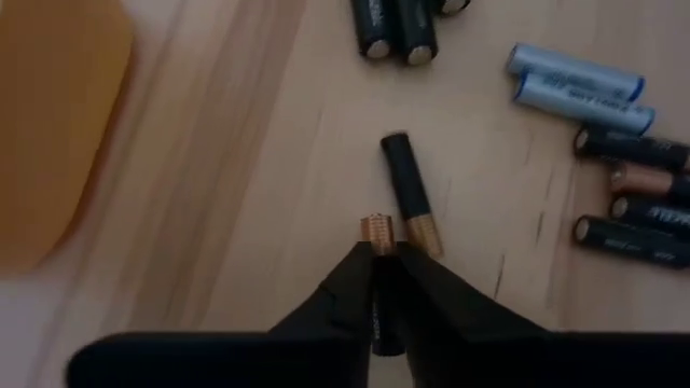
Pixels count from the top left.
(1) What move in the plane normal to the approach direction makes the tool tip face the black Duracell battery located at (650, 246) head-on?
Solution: The end effector points straight at the black Duracell battery located at (650, 246) after shifting 0.081 meters right and 0.006 meters up.
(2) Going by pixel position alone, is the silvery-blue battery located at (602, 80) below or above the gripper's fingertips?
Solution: The silvery-blue battery located at (602, 80) appears above the gripper's fingertips in the photo.
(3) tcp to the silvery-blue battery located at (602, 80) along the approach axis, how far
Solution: The fingertips would draw even with the silvery-blue battery located at (602, 80) after a forward move of 0.024 meters.
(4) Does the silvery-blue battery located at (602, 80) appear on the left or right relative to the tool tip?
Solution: The silvery-blue battery located at (602, 80) lies to the gripper's right.
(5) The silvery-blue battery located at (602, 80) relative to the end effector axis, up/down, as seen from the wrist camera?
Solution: Aligning the fingers with the silvery-blue battery located at (602, 80), as seen in the wrist camera, takes a vertical move of 0.053 meters up.
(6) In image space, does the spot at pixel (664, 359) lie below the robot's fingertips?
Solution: Yes.
